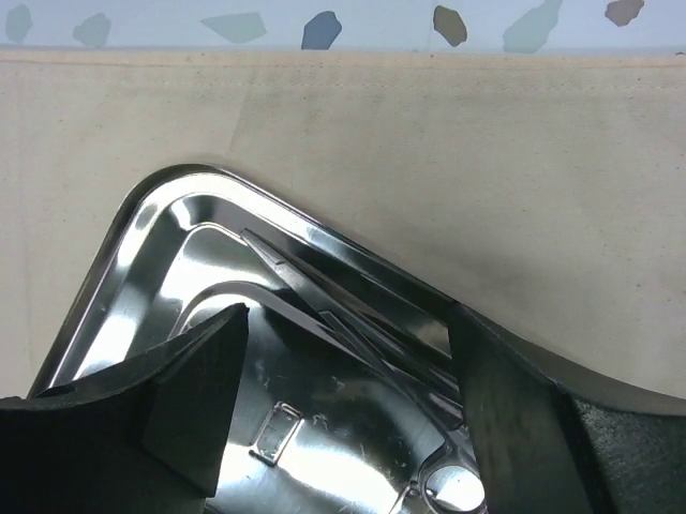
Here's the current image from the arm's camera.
Q1. From the surface at (x=400, y=127), how far is the surface at (x=154, y=433)?
A1. Straight line: 11.3 centimetres.

Q2. In this image, which is closer: the surface at (x=78, y=299) or the surface at (x=660, y=338)?
A2. It's the surface at (x=660, y=338).

Q3. From the camera, how far is the surface at (x=154, y=433)?
A3. Maybe 7.8 centimetres.

